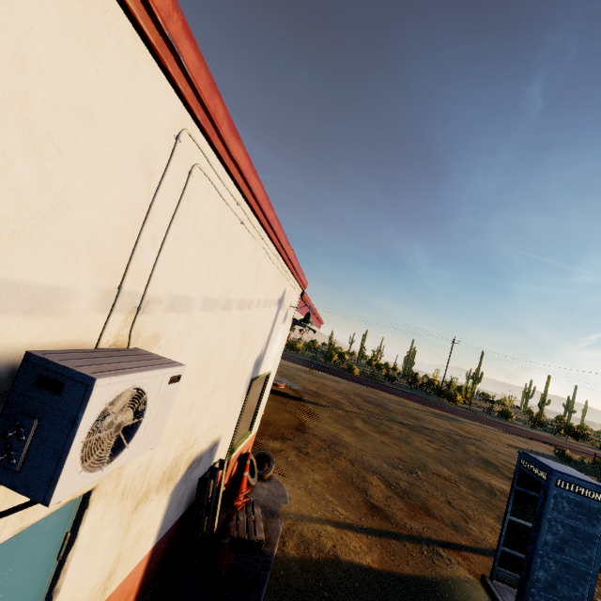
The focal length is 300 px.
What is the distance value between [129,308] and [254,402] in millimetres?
5465

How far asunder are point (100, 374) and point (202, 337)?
1795 millimetres

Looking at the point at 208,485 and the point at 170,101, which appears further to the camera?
the point at 208,485

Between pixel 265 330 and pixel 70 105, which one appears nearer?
pixel 70 105

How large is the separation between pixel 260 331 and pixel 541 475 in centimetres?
576

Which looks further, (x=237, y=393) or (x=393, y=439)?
(x=393, y=439)

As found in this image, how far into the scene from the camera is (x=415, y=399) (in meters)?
30.2

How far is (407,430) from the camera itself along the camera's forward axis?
17.1 metres

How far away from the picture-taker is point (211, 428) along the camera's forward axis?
431cm

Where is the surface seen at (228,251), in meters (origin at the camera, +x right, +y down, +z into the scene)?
(-0.75, -0.51, 3.12)

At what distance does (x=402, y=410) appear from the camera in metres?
22.2

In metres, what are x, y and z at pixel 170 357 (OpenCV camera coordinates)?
(-1.13, 0.49, 2.62)

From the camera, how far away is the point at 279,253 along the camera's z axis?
4.93 meters

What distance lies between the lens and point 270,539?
5.37 metres

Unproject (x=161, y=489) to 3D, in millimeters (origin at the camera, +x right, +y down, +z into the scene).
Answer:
(-1508, 2060, 3271)

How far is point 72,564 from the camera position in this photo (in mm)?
2160

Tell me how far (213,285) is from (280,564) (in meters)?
4.88

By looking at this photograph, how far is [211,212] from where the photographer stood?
2570 millimetres

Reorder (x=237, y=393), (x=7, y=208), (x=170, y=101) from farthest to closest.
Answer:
(x=237, y=393) → (x=170, y=101) → (x=7, y=208)

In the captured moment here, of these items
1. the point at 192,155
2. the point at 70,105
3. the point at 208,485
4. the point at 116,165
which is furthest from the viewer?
the point at 208,485

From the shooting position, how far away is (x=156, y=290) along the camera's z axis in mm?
2156

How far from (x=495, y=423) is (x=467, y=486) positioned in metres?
24.8

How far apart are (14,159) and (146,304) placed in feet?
3.68
